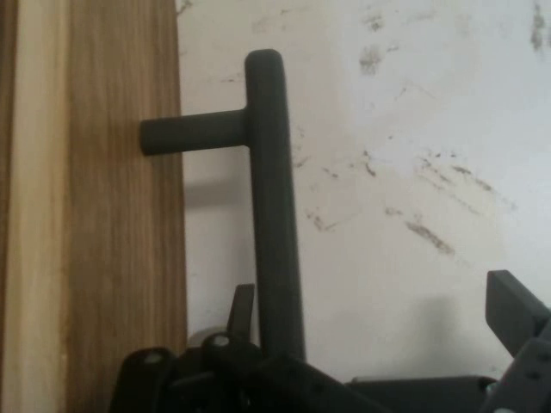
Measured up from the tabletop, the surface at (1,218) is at 12 cm.
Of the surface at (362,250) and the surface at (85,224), the surface at (85,224) is higher.
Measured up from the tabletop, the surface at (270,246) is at 7 cm.
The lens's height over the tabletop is 24 cm.
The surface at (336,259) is 0 cm above the tabletop.
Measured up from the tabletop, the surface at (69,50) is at 12 cm.
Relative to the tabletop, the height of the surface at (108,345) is 9 cm.
